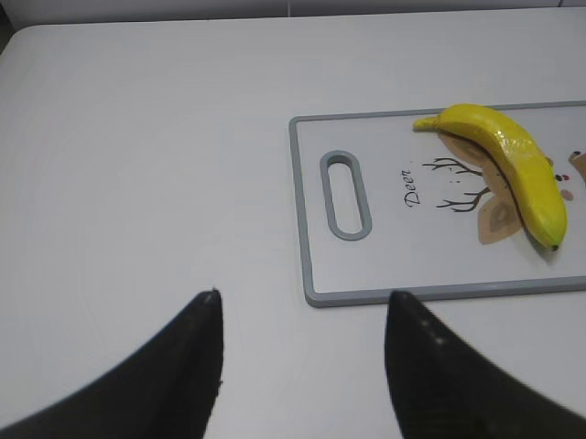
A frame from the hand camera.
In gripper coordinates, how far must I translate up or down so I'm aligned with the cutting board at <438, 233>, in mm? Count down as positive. 93
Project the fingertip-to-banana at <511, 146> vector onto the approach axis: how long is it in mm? 325
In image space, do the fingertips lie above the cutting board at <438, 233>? no
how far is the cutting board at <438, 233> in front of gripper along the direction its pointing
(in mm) 272
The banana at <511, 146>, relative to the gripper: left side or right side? right
